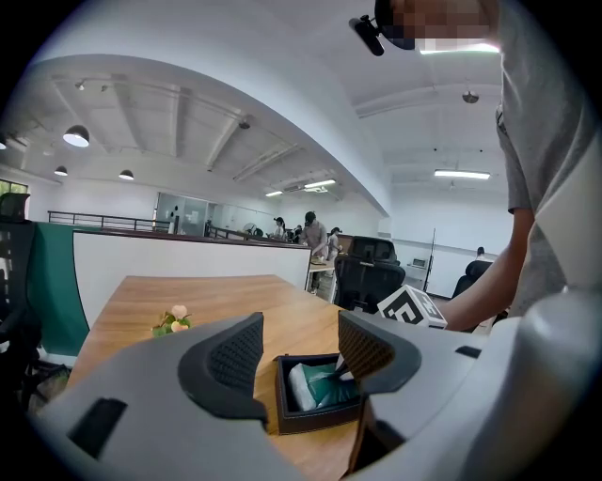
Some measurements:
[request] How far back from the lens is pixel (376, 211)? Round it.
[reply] 427 cm
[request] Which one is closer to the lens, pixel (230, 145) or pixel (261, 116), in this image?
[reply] pixel (261, 116)
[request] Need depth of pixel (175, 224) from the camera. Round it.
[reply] 443 cm
